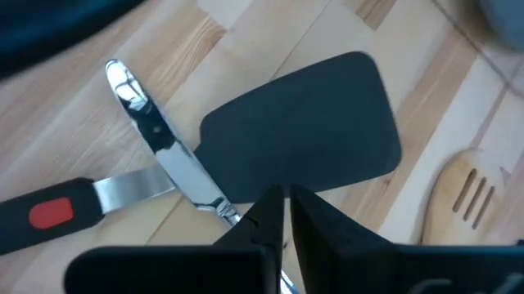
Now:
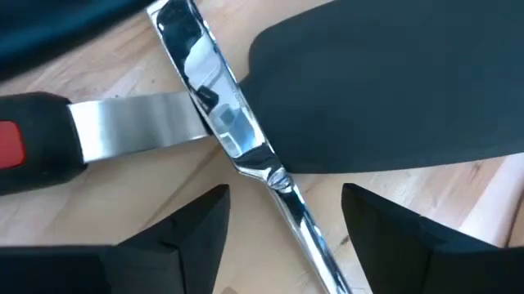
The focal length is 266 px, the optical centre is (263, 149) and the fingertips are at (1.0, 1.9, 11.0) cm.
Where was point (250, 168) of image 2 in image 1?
[205, 205]
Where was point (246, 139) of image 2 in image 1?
[201, 187]
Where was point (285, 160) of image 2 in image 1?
[231, 197]
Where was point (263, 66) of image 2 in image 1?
[209, 137]
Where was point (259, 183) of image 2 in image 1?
[211, 213]
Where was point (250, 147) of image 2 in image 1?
[204, 192]
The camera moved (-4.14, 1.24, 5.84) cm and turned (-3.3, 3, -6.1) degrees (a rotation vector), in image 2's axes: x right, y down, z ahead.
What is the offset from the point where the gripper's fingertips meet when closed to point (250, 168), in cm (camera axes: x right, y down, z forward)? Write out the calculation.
Match in image 1: (205, 205)
Lens distortion: small
With the camera's turn undone = (205, 205) rotated by (3.3, -3, 6.1) degrees = (186, 183)
Shift in x = 186 - 250 = -64 px
Pixels from centre = 186 - 263 = -77 px
Depth = (focal length · move right - pixels from centre · move ahead) / shift = (266 · (-4.14) - (-77) · 5.84) / (-64) = (-1101.24 - (-449.68)) / (-64) = -651.56 / (-64) = 10.2 cm
Right of the camera = (x - centre x) · depth / focal length = (250 - 263) · 10.2 / 266 = -0.5 cm
Down from the camera = (y - centre y) · depth / focal length = (168 - 149) · 10.2 / 266 = 0.7 cm
From the fingertips = (right, down, depth) - fingertips = (-0.5, 0.7, 10.2) - (1.0, 1.9, 11.0) = (-1.5, -1.2, -0.8) cm
Between the fingers? maybe
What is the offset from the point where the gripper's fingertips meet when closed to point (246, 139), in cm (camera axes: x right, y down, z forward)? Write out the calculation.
Match in image 1: (201, 187)
Lens distortion: small
With the camera's turn undone = (201, 187) rotated by (3.3, -3, 6.1) degrees = (184, 164)
Shift in x = 184 - 246 = -62 px
Pixels from centre = 184 - 263 = -79 px
Depth = (focal length · move right - pixels from centre · move ahead) / shift = (266 · (-4.14) - (-79) · 5.84) / (-62) = (-1101.24 - (-461.36)) / (-62) = -639.88 / (-62) = 10.3 cm
Right of the camera = (x - centre x) · depth / focal length = (246 - 263) · 10.3 / 266 = -0.7 cm
Down from the camera = (y - centre y) · depth / focal length = (139 - 149) · 10.3 / 266 = -0.4 cm
From the fingertips = (right, down, depth) - fingertips = (-0.7, -0.4, 10.3) - (1.0, 1.9, 11.0) = (-1.7, -2.3, -0.7) cm
Between the fingers? no
